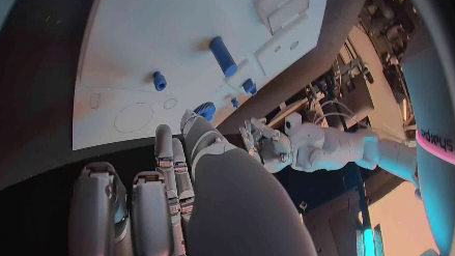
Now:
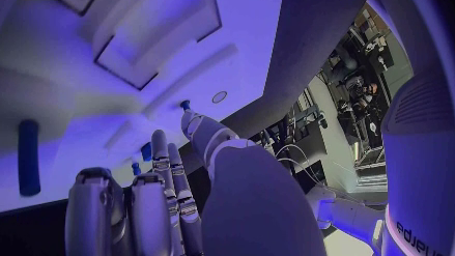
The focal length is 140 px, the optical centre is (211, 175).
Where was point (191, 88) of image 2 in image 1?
[284, 38]
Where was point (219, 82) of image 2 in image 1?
[296, 35]
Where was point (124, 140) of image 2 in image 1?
[239, 73]
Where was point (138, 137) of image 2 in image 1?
[246, 72]
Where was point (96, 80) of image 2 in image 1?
[248, 26]
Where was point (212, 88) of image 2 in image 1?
[293, 39]
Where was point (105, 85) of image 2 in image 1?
[249, 31]
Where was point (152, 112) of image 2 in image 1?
[261, 53]
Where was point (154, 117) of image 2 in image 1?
[261, 57]
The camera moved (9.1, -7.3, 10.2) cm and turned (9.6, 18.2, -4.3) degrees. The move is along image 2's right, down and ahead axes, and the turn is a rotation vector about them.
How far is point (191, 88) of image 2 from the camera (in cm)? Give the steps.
Same point in image 1: (284, 38)
Lens distortion: too large to triangulate
Estimated depth ≈ 13.5 cm
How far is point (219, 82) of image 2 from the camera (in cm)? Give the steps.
Same point in image 1: (296, 35)
Lens distortion: too large to triangulate
Estimated depth ≈ 14.8 cm
